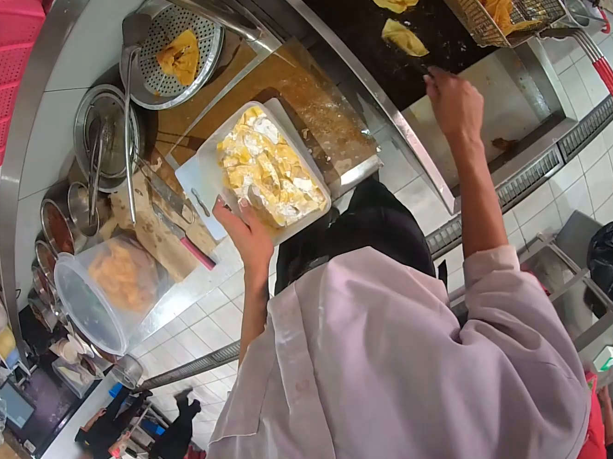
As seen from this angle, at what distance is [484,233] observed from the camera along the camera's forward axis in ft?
1.17

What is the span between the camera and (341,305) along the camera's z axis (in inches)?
11.45

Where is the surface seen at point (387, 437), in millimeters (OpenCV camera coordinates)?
(56, 148, 154)

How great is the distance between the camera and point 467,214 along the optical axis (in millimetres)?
380

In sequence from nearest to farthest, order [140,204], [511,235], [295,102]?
[295,102]
[140,204]
[511,235]

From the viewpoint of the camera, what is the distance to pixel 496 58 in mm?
444

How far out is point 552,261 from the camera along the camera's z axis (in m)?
1.15

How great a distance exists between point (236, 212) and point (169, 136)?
0.856ft

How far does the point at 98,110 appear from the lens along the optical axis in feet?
1.74

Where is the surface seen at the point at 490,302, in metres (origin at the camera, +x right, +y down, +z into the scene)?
(0.219, 0.088, 0.277)

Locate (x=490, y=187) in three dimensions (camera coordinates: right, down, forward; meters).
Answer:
(0.278, -0.062, 0.359)

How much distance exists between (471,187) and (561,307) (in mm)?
1215

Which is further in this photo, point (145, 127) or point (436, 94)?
point (145, 127)

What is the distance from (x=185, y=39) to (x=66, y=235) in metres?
0.74

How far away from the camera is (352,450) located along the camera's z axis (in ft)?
0.51

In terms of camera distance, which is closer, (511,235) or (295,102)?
(295,102)

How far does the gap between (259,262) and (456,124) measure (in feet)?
1.34

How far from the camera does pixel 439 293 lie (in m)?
0.35

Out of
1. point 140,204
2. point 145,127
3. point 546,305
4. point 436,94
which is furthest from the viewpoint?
point 140,204

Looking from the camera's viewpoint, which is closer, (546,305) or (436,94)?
(546,305)

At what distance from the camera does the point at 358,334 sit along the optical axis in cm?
25.0

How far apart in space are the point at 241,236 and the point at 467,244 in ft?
1.27

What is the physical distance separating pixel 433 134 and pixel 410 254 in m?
0.27
